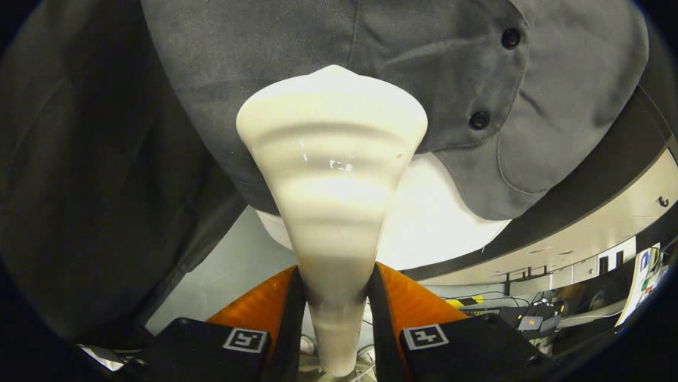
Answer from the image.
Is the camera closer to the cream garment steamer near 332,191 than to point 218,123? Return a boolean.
true

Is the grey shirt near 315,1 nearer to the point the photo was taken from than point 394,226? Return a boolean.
true

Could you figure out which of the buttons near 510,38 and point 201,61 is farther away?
point 201,61

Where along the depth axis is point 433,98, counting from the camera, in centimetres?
14.1 centimetres

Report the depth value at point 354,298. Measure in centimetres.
12.5 centimetres

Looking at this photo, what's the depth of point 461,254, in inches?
12.9 inches

